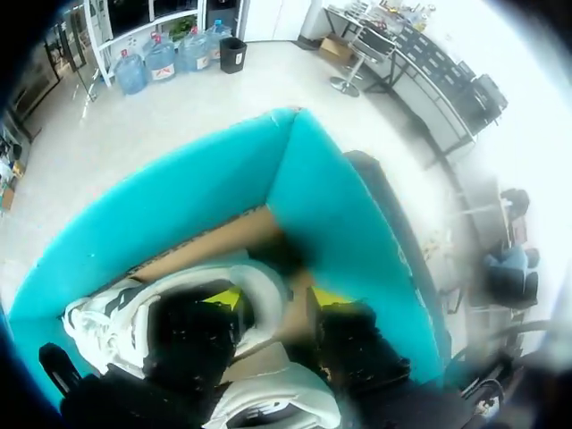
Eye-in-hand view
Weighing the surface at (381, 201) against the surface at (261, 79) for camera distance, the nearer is the surface at (381, 201).
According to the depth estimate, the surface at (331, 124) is 138 centimetres from the camera.
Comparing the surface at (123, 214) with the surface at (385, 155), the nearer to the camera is the surface at (123, 214).
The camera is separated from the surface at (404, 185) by 139 centimetres.
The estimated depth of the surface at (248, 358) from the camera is 17 centimetres.
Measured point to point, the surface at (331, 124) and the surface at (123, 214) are 158 centimetres apart.
